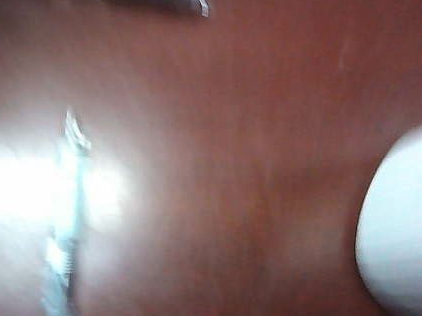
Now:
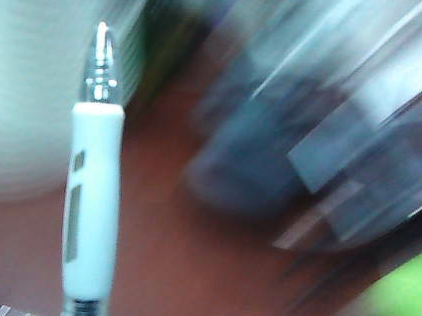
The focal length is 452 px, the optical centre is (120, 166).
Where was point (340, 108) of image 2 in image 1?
out of view
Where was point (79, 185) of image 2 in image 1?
moved
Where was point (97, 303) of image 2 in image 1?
moved
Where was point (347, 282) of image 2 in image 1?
out of view
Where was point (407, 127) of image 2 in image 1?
out of view
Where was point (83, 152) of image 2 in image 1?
moved
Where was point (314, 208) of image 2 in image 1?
out of view
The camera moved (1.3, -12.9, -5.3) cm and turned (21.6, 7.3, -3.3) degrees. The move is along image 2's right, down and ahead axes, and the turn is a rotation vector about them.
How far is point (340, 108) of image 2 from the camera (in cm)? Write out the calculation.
Same point in image 1: out of view, so can't triangulate
Depth ≈ 44.8 cm
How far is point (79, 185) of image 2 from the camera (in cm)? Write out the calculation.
Same point in image 1: it moved, so can't triangulate
Depth ≈ 9.5 cm
